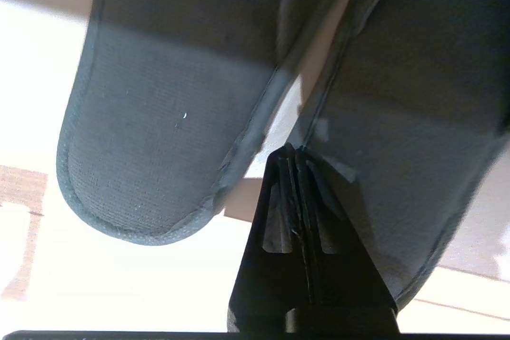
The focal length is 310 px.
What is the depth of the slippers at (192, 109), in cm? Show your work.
Physical size ≈ 8.2 cm
Opposite edges: (75, 80), (266, 128)
Size in the image = sqrt((266 - 75)^2 + (128 - 80)^2) = 197 px
Depth = focal length * physical size / size in the image = 310 * 8.2 / 197 = 12.9 cm
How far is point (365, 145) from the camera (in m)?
0.141
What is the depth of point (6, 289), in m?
0.227
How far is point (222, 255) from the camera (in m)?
0.232
